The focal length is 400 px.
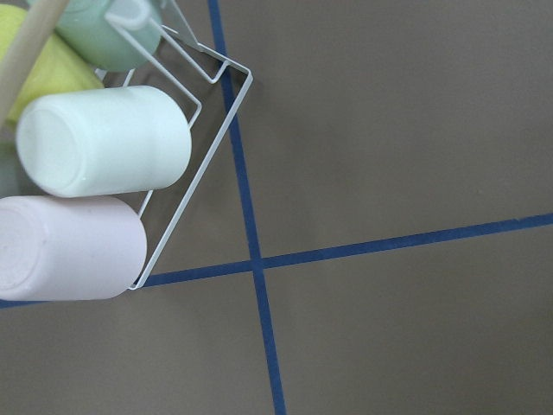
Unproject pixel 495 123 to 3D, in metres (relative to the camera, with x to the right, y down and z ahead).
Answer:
(0.198, -0.079, 0.364)

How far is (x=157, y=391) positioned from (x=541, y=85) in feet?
1.473

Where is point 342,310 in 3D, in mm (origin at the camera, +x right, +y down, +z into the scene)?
(59, 91, 363)

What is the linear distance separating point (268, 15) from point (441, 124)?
193 mm

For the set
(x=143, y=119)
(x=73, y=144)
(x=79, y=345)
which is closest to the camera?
(x=73, y=144)

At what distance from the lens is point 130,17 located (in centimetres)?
24.2

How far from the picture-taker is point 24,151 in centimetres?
22.6

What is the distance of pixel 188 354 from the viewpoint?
0.371 m

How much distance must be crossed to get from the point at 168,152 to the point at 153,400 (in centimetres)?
24.3

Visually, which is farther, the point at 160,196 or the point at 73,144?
the point at 160,196

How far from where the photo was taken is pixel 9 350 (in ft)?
1.260

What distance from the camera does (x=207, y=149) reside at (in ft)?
1.246

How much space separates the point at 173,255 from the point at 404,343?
225 millimetres

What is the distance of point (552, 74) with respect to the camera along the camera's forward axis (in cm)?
36.3

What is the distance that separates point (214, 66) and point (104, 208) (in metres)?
0.189

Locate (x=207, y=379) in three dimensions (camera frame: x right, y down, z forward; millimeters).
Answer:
(-63, 155, 369)

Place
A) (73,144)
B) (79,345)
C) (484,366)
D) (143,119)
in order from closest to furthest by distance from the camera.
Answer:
1. (73,144)
2. (143,119)
3. (484,366)
4. (79,345)

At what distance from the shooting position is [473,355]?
0.352 metres

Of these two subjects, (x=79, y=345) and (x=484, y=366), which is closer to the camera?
(x=484, y=366)

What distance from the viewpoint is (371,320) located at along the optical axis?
361mm

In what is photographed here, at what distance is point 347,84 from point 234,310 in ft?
0.771

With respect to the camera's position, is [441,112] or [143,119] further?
[441,112]

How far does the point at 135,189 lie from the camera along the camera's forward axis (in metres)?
0.263
